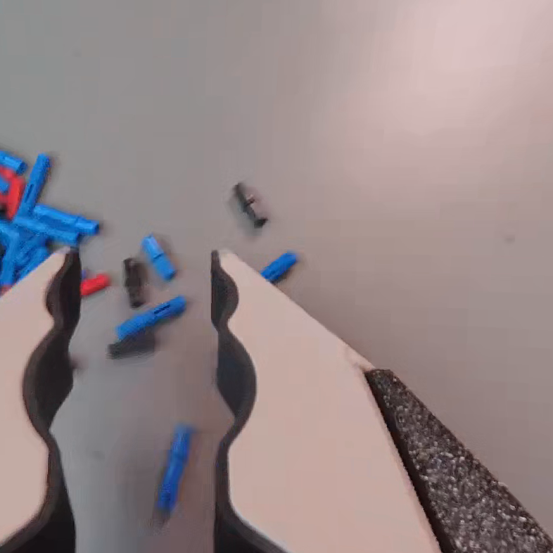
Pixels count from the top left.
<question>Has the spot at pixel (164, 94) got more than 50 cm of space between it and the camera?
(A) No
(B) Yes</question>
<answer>(A) No</answer>
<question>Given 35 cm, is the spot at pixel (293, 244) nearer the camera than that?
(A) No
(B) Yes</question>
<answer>(B) Yes</answer>
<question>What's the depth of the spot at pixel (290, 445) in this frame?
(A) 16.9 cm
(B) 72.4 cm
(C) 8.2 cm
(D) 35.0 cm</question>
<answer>(C) 8.2 cm</answer>
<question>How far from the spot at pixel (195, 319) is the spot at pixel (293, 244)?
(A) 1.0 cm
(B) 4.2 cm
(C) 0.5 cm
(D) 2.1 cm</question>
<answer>(B) 4.2 cm</answer>
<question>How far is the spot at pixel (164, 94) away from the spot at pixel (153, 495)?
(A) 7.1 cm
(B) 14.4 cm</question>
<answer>(B) 14.4 cm</answer>
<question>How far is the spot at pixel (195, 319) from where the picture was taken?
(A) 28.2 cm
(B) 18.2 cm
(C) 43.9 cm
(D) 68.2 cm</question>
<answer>(B) 18.2 cm</answer>
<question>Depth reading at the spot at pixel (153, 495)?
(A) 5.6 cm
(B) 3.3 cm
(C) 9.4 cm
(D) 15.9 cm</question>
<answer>(D) 15.9 cm</answer>
